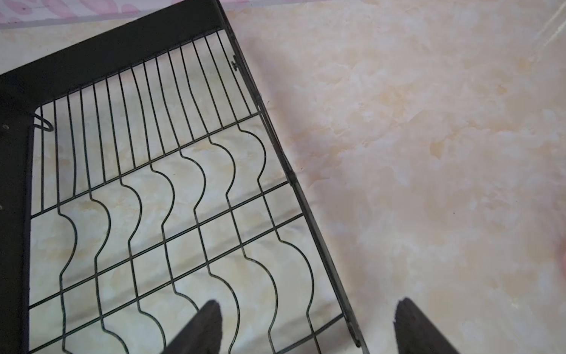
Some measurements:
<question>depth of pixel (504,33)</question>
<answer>12.1 in</answer>
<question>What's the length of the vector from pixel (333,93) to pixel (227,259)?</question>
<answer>8.8 in</answer>
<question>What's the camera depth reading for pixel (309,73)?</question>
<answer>13.3 in</answer>
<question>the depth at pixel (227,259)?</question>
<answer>10.4 in</answer>
